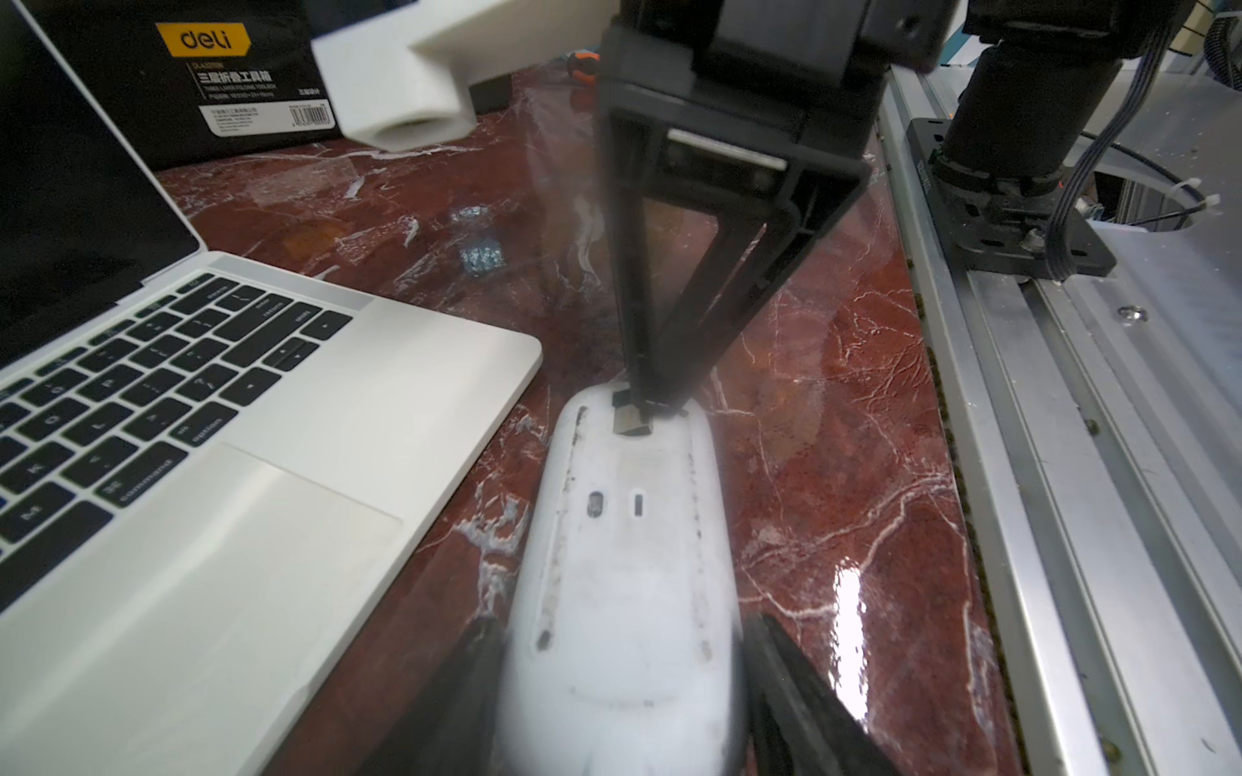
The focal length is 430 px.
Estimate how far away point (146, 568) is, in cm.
12.5
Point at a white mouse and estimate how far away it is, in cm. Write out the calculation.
Position in the image: (624, 538)
Edges: (518, 577), (734, 577)
Span in the image = 734 - 518 = 216 px
Physical span ≈ 5.0 cm
Distance from the camera = focal length × physical span / span in the image = 430 × 5.0 / 216 = 10.0 cm
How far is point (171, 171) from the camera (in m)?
0.339
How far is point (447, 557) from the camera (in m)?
0.134
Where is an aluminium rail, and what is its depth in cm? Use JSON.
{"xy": [1075, 471], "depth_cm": 14.7}
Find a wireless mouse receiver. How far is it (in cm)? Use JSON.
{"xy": [632, 420], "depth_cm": 13.6}
